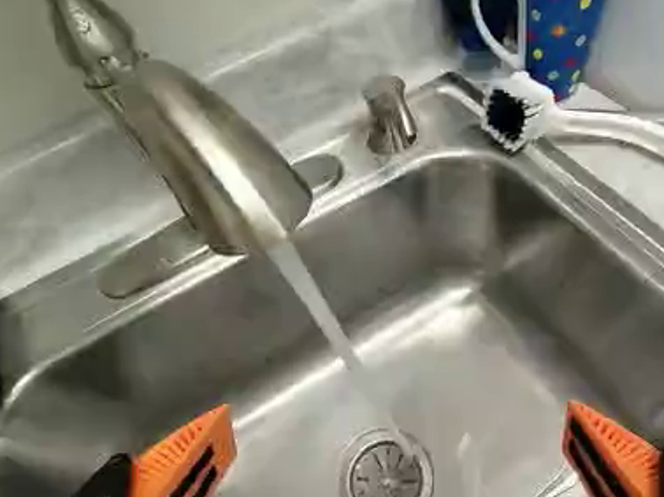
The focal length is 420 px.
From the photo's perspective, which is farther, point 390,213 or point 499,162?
point 390,213

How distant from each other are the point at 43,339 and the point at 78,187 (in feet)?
0.49

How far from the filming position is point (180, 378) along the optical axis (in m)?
0.48

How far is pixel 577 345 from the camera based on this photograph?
16.66 inches

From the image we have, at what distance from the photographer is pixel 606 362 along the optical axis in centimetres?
38.6

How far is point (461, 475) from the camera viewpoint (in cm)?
43.2

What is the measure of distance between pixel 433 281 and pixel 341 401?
0.20m

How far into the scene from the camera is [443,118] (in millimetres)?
476

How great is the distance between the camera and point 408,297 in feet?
1.78

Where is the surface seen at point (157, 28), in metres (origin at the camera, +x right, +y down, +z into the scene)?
(-0.150, -0.190, 0.429)

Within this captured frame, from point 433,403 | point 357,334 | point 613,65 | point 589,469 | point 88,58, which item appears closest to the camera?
point 589,469

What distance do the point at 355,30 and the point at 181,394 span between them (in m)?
0.44

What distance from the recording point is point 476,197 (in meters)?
0.45

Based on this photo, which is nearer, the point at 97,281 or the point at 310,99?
the point at 97,281

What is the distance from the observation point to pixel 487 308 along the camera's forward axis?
52.4 cm

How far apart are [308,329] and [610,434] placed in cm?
40.8

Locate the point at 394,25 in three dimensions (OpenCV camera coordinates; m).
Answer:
(0.070, -0.236, 0.486)

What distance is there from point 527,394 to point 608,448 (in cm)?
38.1

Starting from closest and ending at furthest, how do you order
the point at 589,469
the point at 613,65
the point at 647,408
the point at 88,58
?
the point at 589,469
the point at 88,58
the point at 647,408
the point at 613,65

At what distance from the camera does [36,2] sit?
383 mm

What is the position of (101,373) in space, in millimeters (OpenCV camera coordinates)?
(-222, 123, 427)

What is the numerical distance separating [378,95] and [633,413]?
1.344 feet

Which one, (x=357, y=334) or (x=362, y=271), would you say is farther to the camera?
(x=357, y=334)
